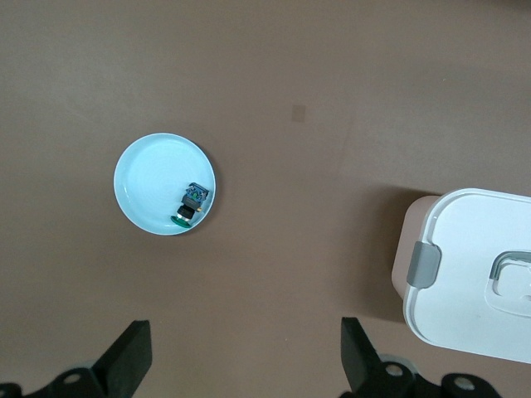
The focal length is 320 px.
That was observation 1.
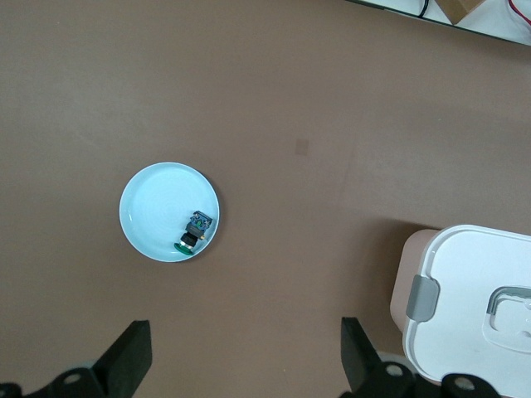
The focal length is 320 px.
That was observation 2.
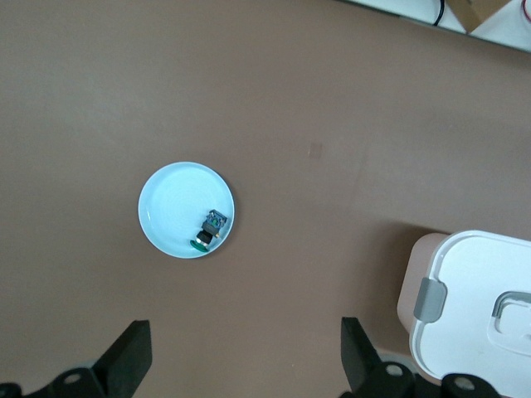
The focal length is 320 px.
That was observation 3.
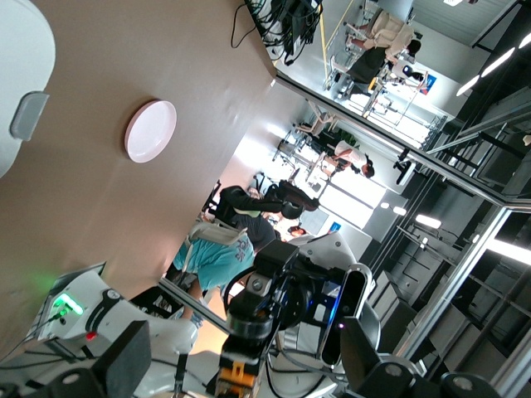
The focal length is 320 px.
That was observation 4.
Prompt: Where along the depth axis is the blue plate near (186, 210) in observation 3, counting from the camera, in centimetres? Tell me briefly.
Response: Maybe 62.8 centimeters.

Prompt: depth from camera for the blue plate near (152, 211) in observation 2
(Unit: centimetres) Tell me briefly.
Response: 60.5 centimeters from the camera.

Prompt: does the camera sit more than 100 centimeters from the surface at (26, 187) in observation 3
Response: no

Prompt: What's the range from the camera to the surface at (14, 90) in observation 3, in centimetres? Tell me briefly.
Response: Approximately 62.4 centimeters.

